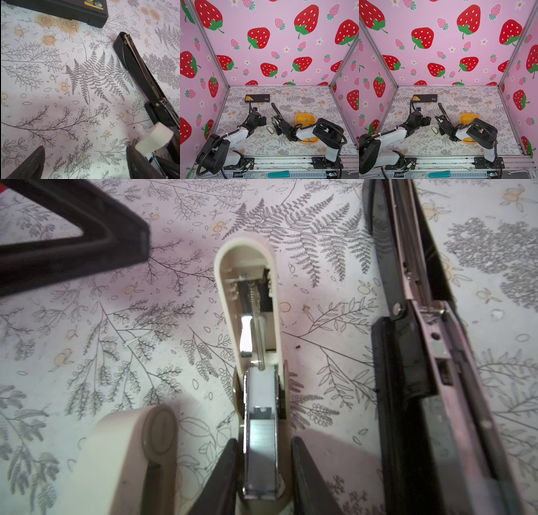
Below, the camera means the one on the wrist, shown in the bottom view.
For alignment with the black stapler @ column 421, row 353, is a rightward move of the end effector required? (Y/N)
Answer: Y
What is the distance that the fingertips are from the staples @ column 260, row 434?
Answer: Something like 0.015 meters.
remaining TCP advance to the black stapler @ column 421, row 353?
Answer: Estimated 0.008 meters.
